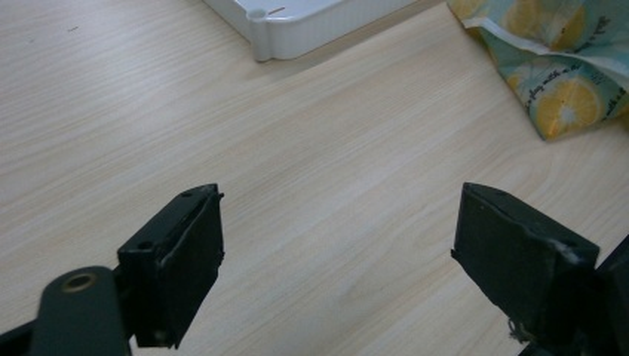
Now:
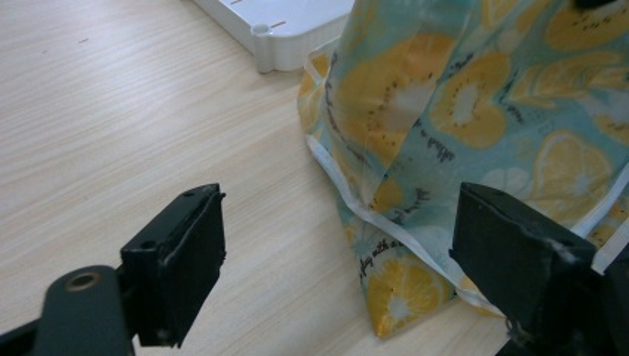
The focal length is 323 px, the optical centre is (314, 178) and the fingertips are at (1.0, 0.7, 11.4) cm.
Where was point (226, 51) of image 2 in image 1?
[222, 38]
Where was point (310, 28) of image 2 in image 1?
[310, 13]
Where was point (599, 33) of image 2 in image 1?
out of view
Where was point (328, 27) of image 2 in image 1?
[329, 12]
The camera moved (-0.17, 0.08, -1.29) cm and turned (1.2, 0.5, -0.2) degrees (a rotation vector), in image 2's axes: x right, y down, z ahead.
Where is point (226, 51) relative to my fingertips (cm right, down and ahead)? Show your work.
In image 1: (222, 38)
Lens distortion: small
With the camera's turn undone = (222, 38) rotated by (-1.2, -0.5, 0.2) degrees = (220, 45)
Shift in x = 220 − 226 = -6 px, too small to triangulate
Depth by eye ≈ 29.6 cm
Right of the camera = (x − centre x) × depth ÷ focal length = (226 − 314) × 29.6 ÷ 323 = -8.1 cm
Down from the camera = (y − centre y) × depth ÷ focal length = (51 − 178) × 29.6 ÷ 323 = -11.6 cm
From the fingertips = (right, down, depth) − fingertips = (-8.1, -11.6, 29.6) − (1.0, 0.7, 11.4) = (-9.1, -12.3, 18.2) cm
Would closing now pinch that exact spot? no
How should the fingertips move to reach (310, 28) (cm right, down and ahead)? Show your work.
In image 1: (310, 13)
Lens distortion: small
With the camera's turn undone = (310, 13) rotated by (-1.2, -0.5, 0.2) degrees = (308, 21)
Shift in y = 21 − 28 = -7 px, too small to triangulate
Depth by eye ≈ 25.3 cm
Right of the camera = (x − centre x) × depth ÷ focal length = (310 − 314) × 25.3 ÷ 323 = -0.3 cm
Down from the camera = (y − centre y) × depth ÷ focal length = (28 − 178) × 25.3 ÷ 323 = -11.7 cm
From the fingertips = (right, down, depth) − fingertips = (-0.3, -11.7, 25.3) − (1.0, 0.7, 11.4) = (-1.3, -12.4, 13.9) cm
Would closing now pinch that exact spot? no
